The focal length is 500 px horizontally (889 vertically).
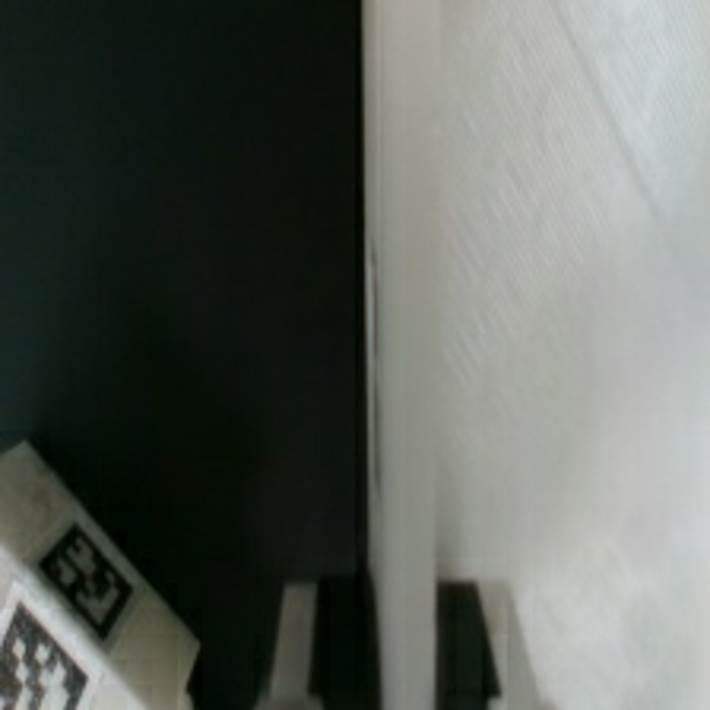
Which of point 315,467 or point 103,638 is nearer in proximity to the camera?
point 103,638

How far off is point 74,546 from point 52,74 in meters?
0.075

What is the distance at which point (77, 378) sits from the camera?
14.8 centimetres

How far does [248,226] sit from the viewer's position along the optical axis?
0.483 feet

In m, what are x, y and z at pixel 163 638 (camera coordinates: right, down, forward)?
(-0.057, 0.047, 0.145)

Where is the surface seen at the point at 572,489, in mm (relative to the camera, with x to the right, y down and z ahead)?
(57, 21, 135)

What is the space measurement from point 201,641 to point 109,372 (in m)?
0.054

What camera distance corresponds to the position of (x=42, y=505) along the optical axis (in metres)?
0.139

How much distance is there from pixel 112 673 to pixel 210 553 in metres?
0.034

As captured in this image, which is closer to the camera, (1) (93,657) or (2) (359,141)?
(1) (93,657)

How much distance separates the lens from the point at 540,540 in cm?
13.5

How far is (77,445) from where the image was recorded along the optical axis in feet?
0.490

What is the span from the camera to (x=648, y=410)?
0.135 meters

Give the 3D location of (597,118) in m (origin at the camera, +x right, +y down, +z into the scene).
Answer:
(0.061, -0.033, 0.128)

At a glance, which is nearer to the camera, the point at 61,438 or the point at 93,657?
the point at 93,657

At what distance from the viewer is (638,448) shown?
5.32 inches

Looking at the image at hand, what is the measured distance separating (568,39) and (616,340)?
0.046m

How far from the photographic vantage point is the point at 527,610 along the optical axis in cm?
13.6

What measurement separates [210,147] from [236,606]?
0.079 meters

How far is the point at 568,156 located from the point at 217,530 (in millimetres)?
116

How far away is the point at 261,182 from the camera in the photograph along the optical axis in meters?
0.147
